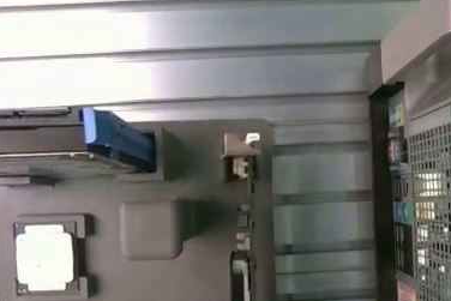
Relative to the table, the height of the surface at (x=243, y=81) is 0.000m.
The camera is 0.379m above the table.
